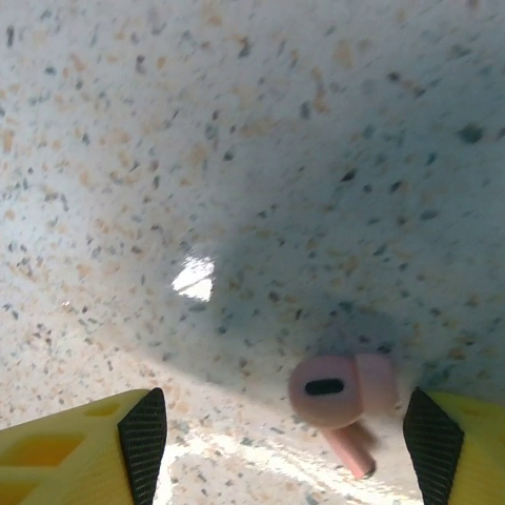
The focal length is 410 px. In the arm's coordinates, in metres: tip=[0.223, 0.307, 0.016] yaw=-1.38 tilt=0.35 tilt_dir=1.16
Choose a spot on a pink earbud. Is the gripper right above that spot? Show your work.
Pink earbud: at (341, 391)
Where the gripper would land: (287, 409)
Offset right in the image: about 0.012 m
Offset up in the image: about 0.008 m
Image right, in the arm's axes = (cos(yaw), sin(yaw)) = (cos(-1.38), sin(-1.38)) = (0.190, -0.982)
Image up, in the arm's axes = (-sin(yaw), cos(yaw)) = (0.982, 0.190)
Move = offset right * image right + offset up * image up = 0.012 * (0.190, -0.982) + 0.008 * (0.982, 0.190) = (0.010, -0.010) m
New position = tip + move = (0.223, 0.307) + (0.010, -0.010) = (0.233, 0.297) m
Distance to move = sqrt(0.010^2 + (-0.010)^2) = 0.014 m
Lined up (within 0.02 m)? 0.014 < 0.02, so yes
